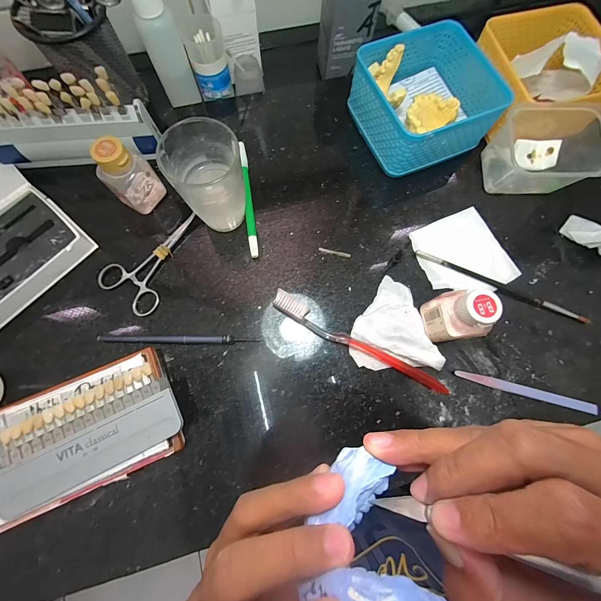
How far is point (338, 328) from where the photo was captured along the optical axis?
0.948 feet

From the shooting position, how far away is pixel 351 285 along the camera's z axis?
30.1cm

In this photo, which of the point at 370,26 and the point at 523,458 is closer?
the point at 523,458

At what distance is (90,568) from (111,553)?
20 millimetres

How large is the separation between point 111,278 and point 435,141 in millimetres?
369

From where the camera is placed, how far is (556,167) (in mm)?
325

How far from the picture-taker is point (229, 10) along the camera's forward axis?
12.12 inches

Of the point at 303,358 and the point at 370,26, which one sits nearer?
the point at 303,358

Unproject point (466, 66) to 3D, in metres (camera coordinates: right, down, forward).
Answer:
(0.190, -0.266, 0.321)

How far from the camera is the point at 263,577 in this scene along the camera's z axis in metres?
0.106

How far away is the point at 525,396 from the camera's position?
0.274 m

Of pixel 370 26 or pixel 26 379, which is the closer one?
pixel 26 379

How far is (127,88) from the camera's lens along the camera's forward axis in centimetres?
34.8

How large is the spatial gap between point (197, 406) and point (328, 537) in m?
0.189

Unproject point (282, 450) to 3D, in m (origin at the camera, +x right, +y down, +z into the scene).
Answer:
(-0.017, 0.138, 0.259)

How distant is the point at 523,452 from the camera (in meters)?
0.100

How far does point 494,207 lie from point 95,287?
0.451m

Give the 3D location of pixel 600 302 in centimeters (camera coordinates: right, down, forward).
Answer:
(32.2, 0.3, 30.2)

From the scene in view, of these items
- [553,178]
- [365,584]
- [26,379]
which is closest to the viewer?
[365,584]

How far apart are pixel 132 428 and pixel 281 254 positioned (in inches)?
8.32

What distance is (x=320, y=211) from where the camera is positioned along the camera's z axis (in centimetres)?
32.3

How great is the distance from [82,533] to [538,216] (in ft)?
1.831

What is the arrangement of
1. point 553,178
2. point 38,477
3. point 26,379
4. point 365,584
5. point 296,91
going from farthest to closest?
1. point 296,91
2. point 553,178
3. point 26,379
4. point 38,477
5. point 365,584
